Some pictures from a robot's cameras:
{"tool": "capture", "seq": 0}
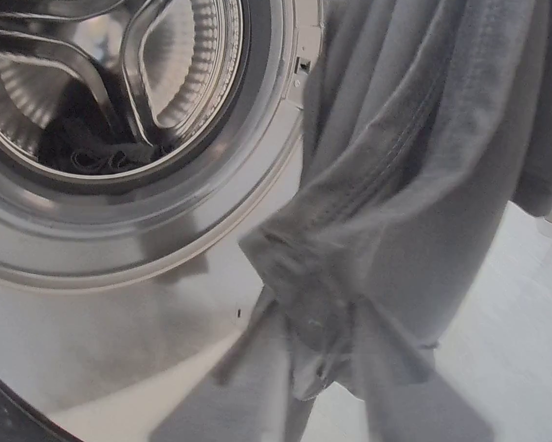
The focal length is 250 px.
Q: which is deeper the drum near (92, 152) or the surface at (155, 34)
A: Probably the surface at (155, 34).
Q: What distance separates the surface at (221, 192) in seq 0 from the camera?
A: Estimated at 28.9 cm.
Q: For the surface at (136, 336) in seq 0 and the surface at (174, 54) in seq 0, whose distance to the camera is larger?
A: The surface at (174, 54) in seq 0 is farther.
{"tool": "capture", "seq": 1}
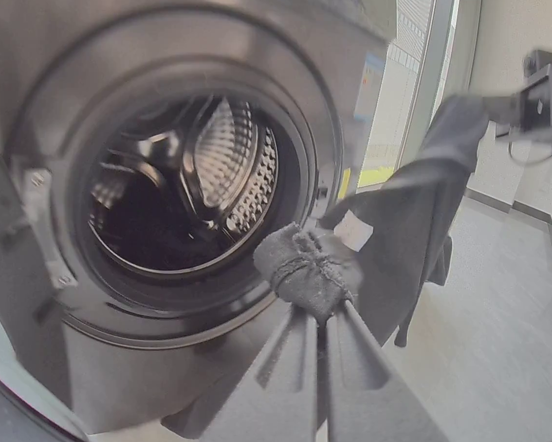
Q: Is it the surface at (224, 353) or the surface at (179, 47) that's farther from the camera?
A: Probably the surface at (224, 353).
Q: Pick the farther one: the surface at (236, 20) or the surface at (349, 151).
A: The surface at (349, 151) is deeper.
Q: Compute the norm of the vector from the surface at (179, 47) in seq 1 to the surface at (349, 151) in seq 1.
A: About 30.9 cm apart.
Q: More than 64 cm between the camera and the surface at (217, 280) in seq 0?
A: no
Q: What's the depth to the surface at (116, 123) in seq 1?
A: It's 20.3 cm away.
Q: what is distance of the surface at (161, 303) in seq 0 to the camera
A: Maybe 29.6 cm.
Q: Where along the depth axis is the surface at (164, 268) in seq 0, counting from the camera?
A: 27.6 cm or so.
